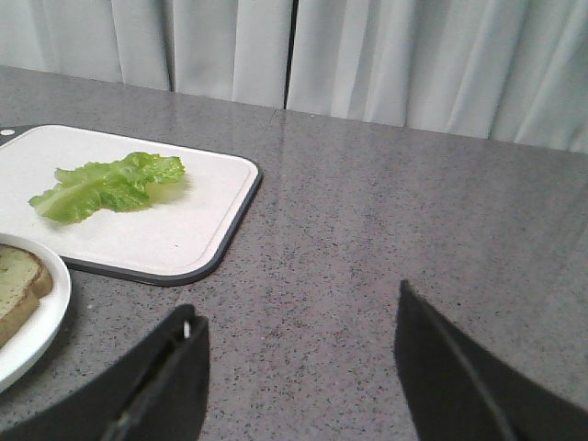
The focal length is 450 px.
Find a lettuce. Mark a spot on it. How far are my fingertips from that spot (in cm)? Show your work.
Where the fingertips would meet: at (302, 334), depth ≈ 11.7 cm
Lettuce: at (110, 184), depth ≈ 47.1 cm
Ahead = object depth - fingertip depth = 47.1 - 11.7 = 35.4 cm
Right of the fingertips ≈ -19.0 cm
Down from the fingertips ≈ -5.9 cm
Straight-line distance = √(ahead² + right² + down²) = √(35.4² + (-19.0)² + (-5.9)²) = 40.6 cm
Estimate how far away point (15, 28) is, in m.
0.753
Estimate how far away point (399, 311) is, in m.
0.110
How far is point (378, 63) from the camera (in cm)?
69.4
